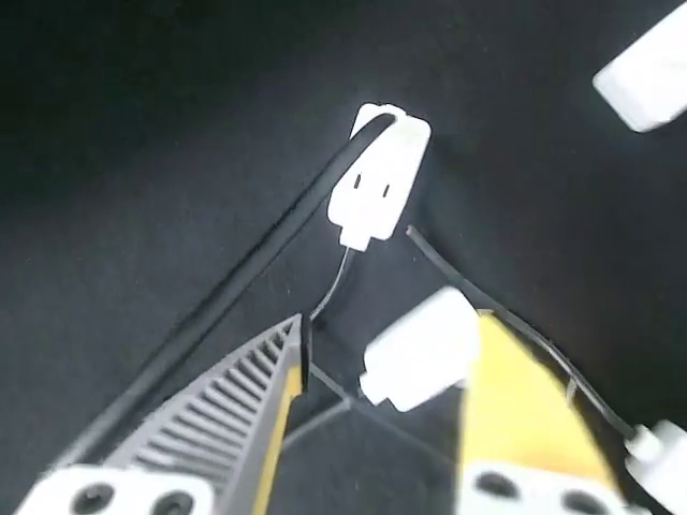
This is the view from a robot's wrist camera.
The surface at x=441, y=104 and the surface at x=340, y=386 are 13 centimeters apart.
Looking through the camera, the surface at x=400, y=235 is about 21 centimeters away.
From the lens, the surface at x=272, y=127 is about 21 centimeters away.
